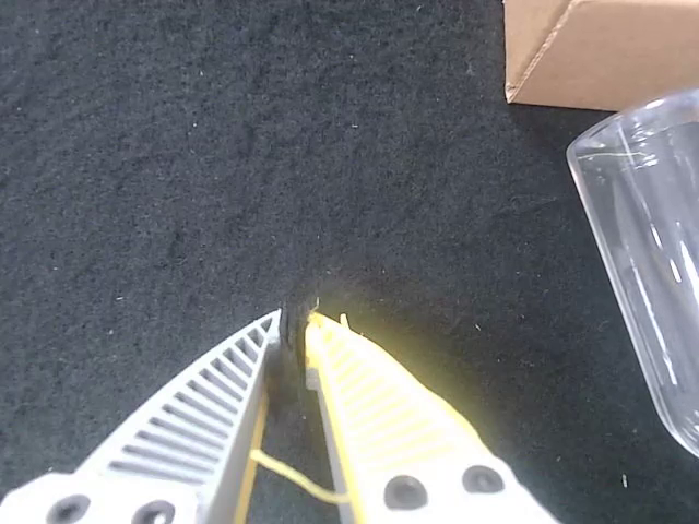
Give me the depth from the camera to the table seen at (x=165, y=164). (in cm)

Somewhere near 15.9 centimeters.

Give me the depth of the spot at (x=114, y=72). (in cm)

Somewhere near 16.7 centimeters.

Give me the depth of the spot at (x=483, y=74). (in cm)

Somewhere near 16.6 centimeters.

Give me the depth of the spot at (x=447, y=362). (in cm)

Somewhere near 14.5 centimeters.

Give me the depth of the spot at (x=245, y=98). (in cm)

Somewhere near 16.4 centimeters.

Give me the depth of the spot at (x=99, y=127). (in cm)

Somewhere near 16.2 centimeters.

